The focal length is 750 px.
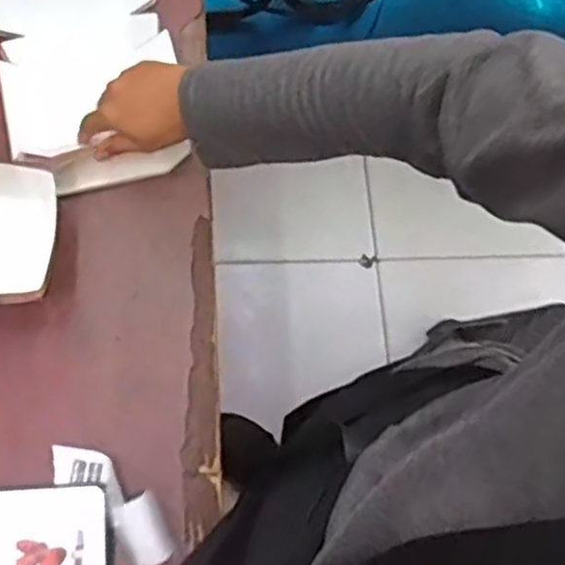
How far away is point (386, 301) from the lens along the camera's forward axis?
1567 millimetres

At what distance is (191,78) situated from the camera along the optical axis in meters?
0.580

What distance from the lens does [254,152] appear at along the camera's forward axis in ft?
2.002

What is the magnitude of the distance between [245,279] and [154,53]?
833mm

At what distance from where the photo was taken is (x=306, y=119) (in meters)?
0.533

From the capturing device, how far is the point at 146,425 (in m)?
0.669

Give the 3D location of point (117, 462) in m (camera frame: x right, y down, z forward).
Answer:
(-0.144, 0.150, 0.659)

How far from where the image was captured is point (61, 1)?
0.746 m

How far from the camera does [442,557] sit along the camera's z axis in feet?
0.922

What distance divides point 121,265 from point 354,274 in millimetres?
912

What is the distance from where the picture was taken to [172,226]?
2.313ft

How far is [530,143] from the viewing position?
0.344 metres

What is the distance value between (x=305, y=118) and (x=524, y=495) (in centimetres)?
32.8

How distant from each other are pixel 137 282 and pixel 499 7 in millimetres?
1353

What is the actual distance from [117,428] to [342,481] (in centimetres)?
28.4

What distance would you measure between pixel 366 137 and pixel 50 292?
1.070 feet

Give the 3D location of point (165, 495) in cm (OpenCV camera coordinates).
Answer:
(-10.2, 17.5, 65.8)

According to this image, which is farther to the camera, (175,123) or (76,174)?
(76,174)

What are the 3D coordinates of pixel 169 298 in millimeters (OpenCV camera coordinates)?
(-106, 12, 693)
